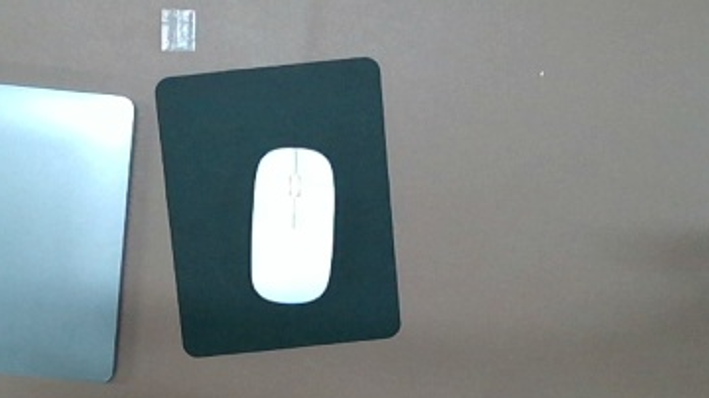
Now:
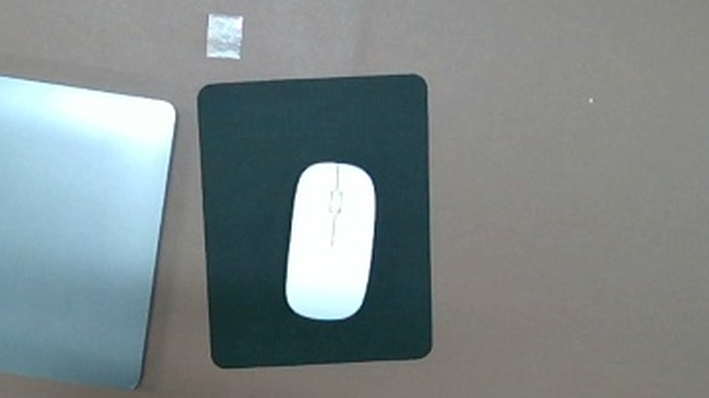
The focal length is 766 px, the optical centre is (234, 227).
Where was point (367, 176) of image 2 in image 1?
[325, 159]
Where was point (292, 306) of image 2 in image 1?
[259, 291]
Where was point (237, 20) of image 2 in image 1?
[189, 14]
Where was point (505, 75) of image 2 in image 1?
[455, 53]
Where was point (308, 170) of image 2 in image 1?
[266, 156]
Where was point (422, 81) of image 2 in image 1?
[374, 64]
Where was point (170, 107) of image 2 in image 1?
[128, 102]
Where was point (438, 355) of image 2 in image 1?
[406, 334]
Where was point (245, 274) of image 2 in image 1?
[211, 263]
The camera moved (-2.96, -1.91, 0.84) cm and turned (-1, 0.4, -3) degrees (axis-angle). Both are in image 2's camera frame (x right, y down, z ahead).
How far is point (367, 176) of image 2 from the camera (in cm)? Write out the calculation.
Same point in image 1: (325, 159)
Lens distortion: small
Without the rotation = (325, 159) rotated by (1, -0.4, 3) degrees = (324, 150)
Parallax in x = 324 - 367 = -43 px
Pixels from centre = 324 - 234 = 90 px
Depth = (focal length · move right - pixels from centre · move ahead) / parallax = (766 · (-2.96) - 90 · 0.84) / (-43) = (-2267.36 - 75.6) / (-43) = -2342.96 / (-43) = 54.5 cm
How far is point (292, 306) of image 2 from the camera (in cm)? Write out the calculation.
Same point in image 1: (259, 291)
Lens distortion: small
Without the rotation = (259, 291) rotated by (1, -0.4, 3) degrees = (251, 279)
Parallax in x = 251 - 292 = -41 px
Pixels from centre = 251 - 234 = 17 px
Depth = (focal length · move right - pixels from centre · move ahead) / parallax = (766 · (-2.96) - 17 · 0.84) / (-41) = (-2267.36 - 14.28) / (-41) = -2281.64 / (-41) = 55.6 cm
